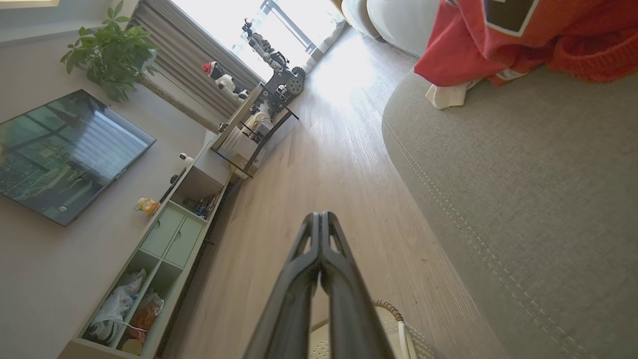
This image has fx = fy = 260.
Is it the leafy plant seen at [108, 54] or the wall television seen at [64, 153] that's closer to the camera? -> The wall television
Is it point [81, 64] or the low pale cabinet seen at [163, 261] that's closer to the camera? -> The low pale cabinet seen at [163, 261]
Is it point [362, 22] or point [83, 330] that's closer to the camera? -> Point [83, 330]
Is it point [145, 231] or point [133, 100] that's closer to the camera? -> Point [145, 231]
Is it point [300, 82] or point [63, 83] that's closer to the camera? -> Point [63, 83]
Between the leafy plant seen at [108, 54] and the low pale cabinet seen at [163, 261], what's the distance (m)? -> 2.32m
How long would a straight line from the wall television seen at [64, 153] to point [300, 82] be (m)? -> 2.28m
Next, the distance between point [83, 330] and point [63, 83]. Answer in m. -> 2.22m
